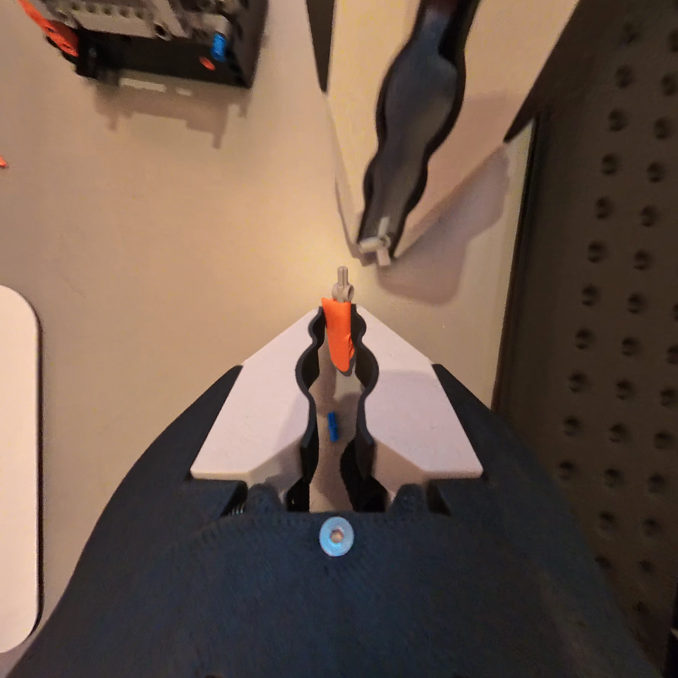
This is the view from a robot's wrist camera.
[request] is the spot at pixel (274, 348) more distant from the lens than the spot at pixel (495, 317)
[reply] no
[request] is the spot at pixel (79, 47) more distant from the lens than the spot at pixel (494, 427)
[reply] yes
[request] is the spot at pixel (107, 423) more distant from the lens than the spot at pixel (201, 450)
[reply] yes
